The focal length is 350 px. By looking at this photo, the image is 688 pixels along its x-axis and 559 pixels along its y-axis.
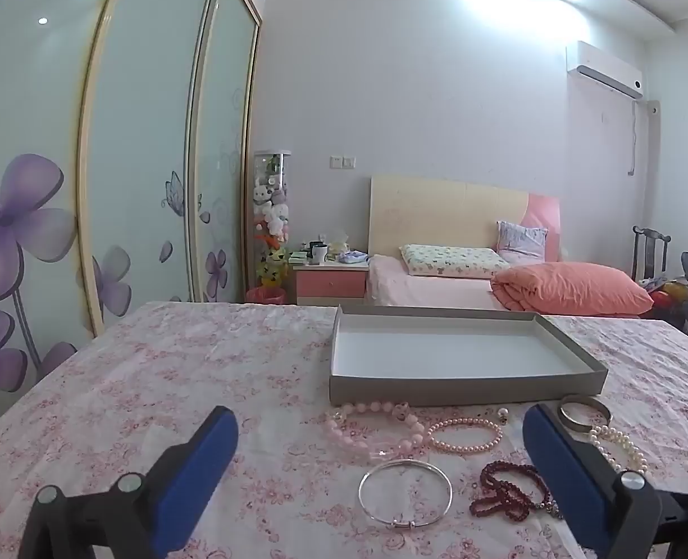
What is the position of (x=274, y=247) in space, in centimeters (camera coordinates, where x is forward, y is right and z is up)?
(227.2, -46.1, 21.7)

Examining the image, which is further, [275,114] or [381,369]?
[275,114]

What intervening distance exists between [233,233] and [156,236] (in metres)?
0.943

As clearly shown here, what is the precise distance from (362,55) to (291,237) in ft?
4.705

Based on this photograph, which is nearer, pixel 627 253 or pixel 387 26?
pixel 387 26

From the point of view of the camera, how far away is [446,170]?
91.32 inches

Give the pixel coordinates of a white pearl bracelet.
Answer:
(616, 443)

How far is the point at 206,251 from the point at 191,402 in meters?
1.567

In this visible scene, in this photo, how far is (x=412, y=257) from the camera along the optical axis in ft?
6.700

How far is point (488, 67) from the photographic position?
2.107 meters

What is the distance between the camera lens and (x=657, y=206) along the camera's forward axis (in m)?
2.133

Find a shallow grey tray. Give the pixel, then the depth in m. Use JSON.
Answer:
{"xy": [467, 385], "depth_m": 0.311}

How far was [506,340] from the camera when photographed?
47.1 centimetres

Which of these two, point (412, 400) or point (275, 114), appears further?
point (275, 114)

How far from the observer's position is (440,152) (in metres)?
2.289

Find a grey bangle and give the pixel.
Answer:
(586, 412)

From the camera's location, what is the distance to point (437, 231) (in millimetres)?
2343

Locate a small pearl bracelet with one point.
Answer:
[464, 436]

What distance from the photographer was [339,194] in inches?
93.28

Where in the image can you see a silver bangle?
(404,491)

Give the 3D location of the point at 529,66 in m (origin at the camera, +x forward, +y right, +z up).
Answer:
(2.079, 1.402, 1.761)

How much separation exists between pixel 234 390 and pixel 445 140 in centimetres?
237.9

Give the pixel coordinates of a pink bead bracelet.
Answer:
(378, 431)
